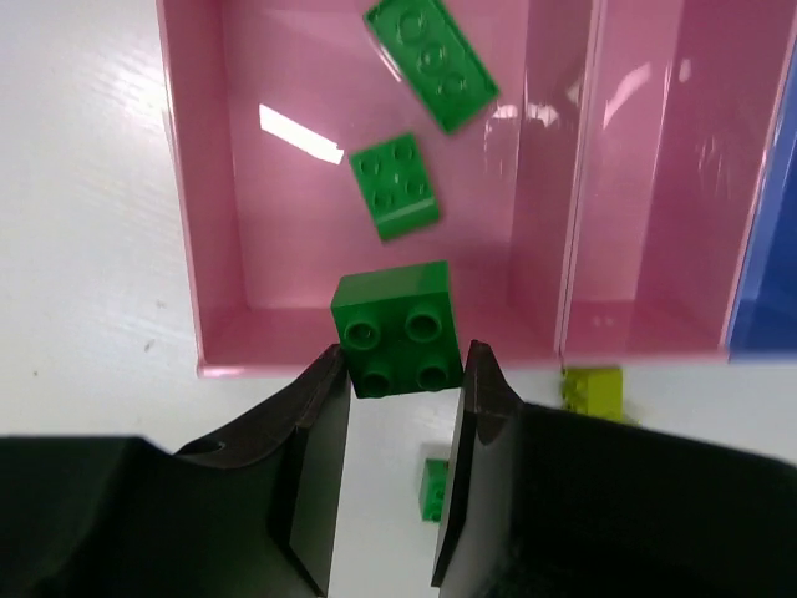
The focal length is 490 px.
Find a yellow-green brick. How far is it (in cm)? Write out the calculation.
Pixel: (592, 389)
Edges: (562, 396), (623, 394)
Size in pixels = √((623 − 562)² + (396 − 394)²) = 61 px
Actual size ≈ 3.5 cm
Distance = focal length × actual size / size in pixels = 490 × 3.5 / 61 = 28.1 cm
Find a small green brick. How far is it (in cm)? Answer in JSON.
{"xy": [433, 488], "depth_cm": 28.5}
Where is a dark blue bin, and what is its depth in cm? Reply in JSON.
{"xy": [772, 249], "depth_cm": 25.7}
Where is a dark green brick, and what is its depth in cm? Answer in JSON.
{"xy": [399, 329], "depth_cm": 13.6}
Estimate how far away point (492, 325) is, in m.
0.242
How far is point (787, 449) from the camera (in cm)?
31.4
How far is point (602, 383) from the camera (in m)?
0.259
